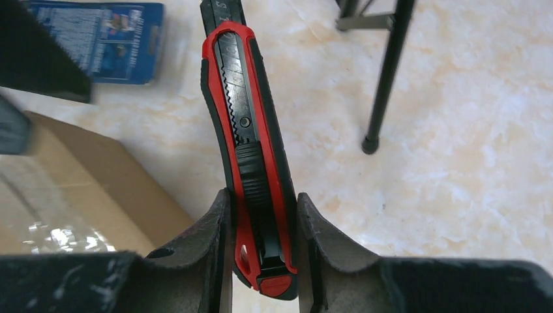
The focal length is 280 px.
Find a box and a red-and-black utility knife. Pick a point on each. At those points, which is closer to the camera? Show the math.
Box: at (85, 203), depth ~ 21.7 cm
Red-and-black utility knife: at (235, 84), depth ~ 13.4 cm
Depths: 13.4 < 21.7
Closer to the camera: red-and-black utility knife
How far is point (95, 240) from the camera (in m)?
0.21
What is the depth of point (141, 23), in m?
0.33
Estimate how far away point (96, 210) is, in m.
0.22
